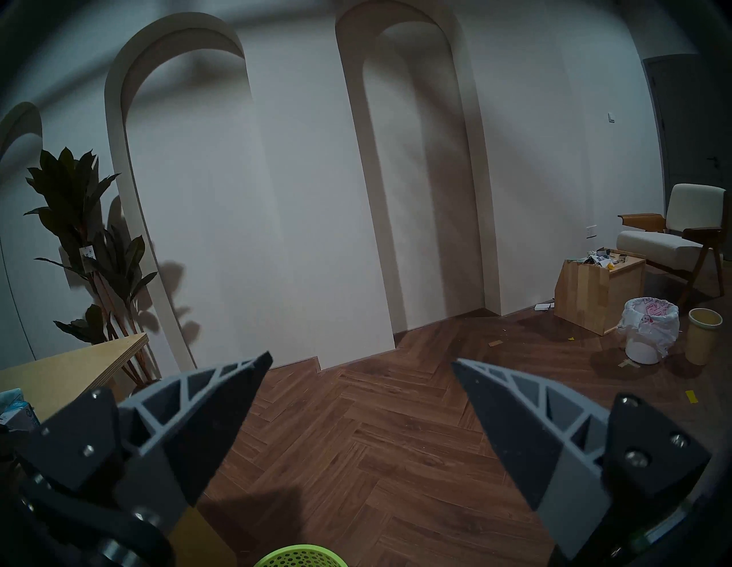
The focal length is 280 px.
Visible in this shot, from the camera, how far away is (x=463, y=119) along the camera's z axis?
68.38 inches

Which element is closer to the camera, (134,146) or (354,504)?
(354,504)

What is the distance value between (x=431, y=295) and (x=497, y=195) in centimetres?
78.8

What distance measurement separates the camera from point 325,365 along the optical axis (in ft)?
5.583

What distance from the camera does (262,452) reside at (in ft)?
3.670

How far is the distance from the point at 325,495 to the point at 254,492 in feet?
0.910

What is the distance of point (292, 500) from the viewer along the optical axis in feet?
2.880

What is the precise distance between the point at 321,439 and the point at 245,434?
394 mm

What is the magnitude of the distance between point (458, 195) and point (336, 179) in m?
0.874

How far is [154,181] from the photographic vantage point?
4.720 ft

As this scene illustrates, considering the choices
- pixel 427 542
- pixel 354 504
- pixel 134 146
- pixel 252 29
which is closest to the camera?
pixel 427 542

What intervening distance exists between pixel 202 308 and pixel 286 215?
0.800 metres

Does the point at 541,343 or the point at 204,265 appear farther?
the point at 204,265

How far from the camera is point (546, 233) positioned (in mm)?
1835

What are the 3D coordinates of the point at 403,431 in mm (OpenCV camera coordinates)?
(171, 609, 1106)

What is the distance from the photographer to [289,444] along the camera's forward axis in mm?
1147

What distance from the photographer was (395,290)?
6.227ft

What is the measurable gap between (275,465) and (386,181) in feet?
5.286

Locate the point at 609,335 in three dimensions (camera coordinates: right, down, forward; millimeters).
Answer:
(1391, 295, 1363)

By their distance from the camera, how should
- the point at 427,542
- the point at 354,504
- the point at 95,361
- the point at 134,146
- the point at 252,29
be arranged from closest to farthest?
1. the point at 95,361
2. the point at 427,542
3. the point at 354,504
4. the point at 252,29
5. the point at 134,146

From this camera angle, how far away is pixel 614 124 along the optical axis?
2.074 metres

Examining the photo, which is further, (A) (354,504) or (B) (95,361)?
(A) (354,504)

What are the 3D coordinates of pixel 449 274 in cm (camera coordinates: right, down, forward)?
(62.3, -6.1, 195.8)
